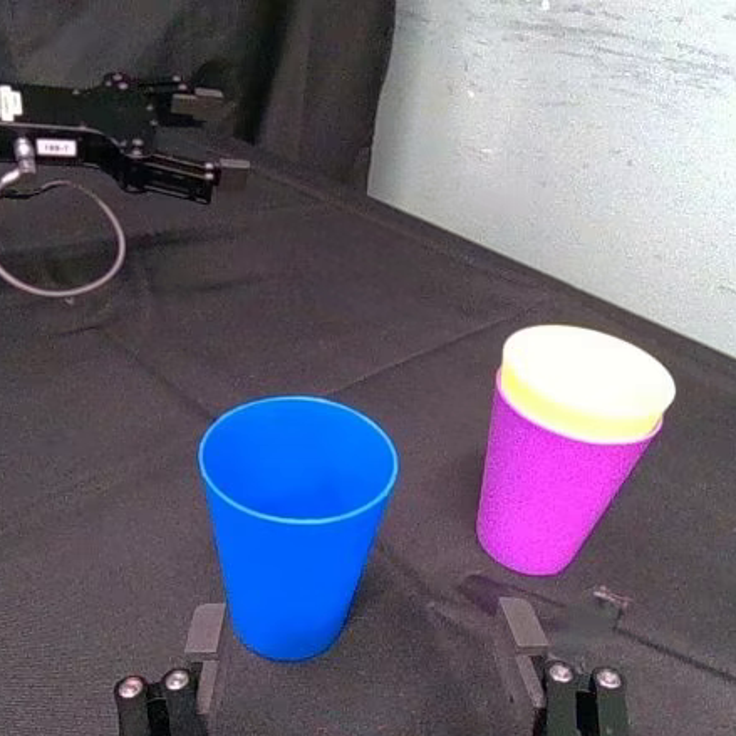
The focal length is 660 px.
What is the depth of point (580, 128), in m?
0.759
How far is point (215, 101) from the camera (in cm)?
43.6
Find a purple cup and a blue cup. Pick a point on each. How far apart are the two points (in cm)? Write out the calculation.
Purple cup: at (550, 485), depth ≈ 24.8 cm
Blue cup: at (300, 470), depth ≈ 25.6 cm
Difference in the image plane ≈ 9.4 cm
Depth difference = 25.6 - 24.8 = 0.8 cm
Distance = √(difference in the image plane² + depth difference²) = √(9.4² + 0.8²) = 9.4 cm
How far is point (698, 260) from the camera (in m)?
0.699
